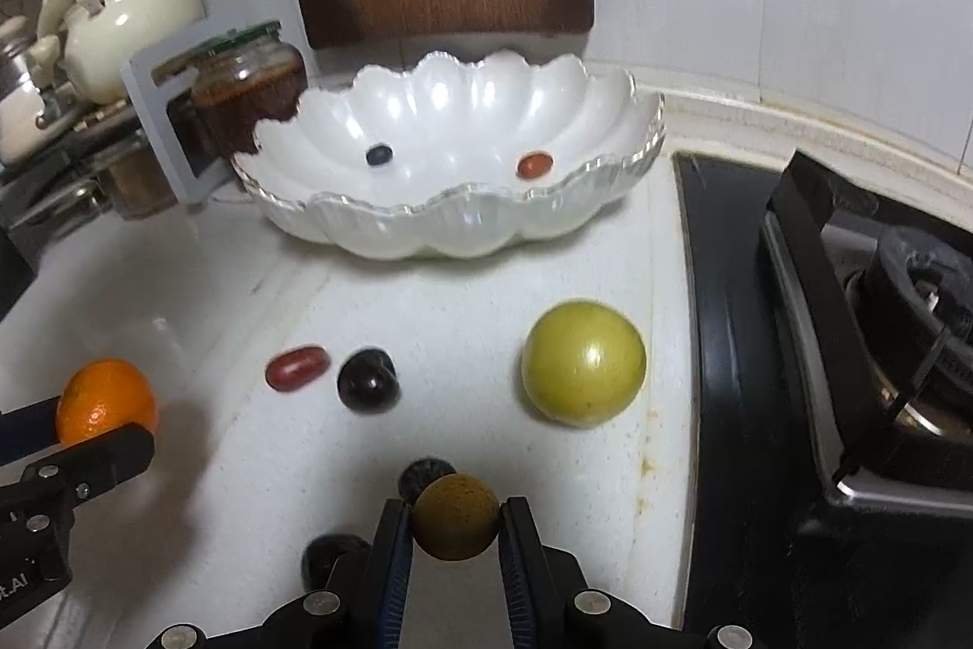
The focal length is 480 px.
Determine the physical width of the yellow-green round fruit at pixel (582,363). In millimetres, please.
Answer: Around 46mm.
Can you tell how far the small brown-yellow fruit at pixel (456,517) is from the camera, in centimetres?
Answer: Around 11.0cm.
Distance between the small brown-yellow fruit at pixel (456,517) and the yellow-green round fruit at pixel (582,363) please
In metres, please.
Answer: Around 0.077m.
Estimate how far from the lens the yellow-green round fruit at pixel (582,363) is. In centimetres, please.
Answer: Around 16.1cm.
